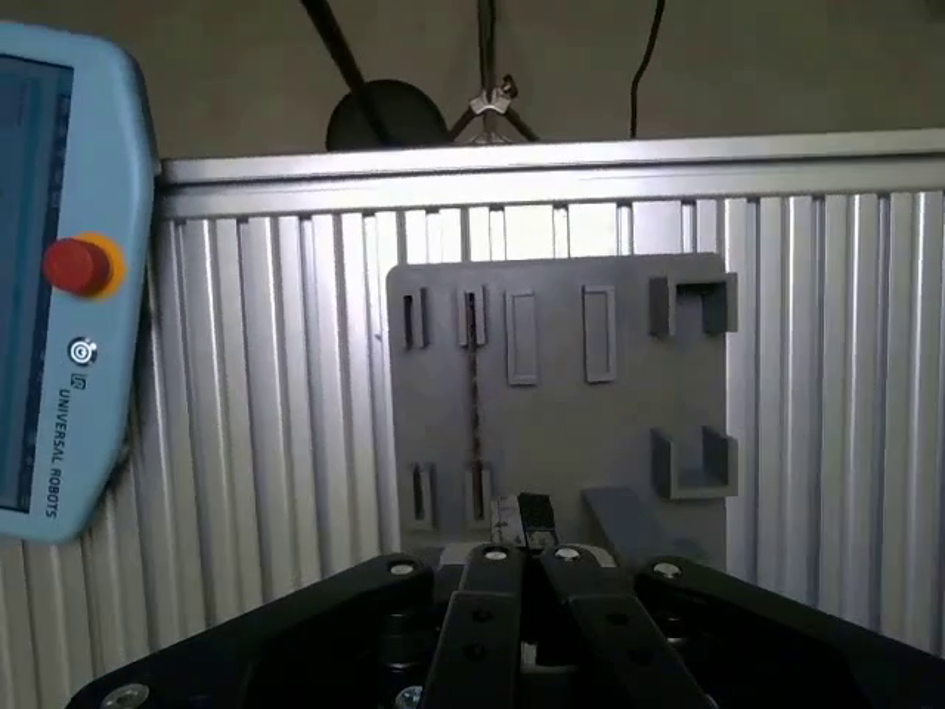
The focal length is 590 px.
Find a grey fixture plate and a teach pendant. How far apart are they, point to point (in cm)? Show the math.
Grey fixture plate: pixel (620, 401), depth ≈ 36.1 cm
Teach pendant: pixel (59, 296), depth ≈ 32.9 cm
Gap in the image plane ≈ 33.3 cm
Depth gap = 36.1 − 32.9 = 3.2 cm
Total distance = √(gap in the image plane² + depth gap²) = √(33.3² + 3.2²) = 33.5 cm
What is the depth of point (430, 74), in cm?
110.1
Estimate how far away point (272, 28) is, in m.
1.09
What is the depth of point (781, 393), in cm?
36.7
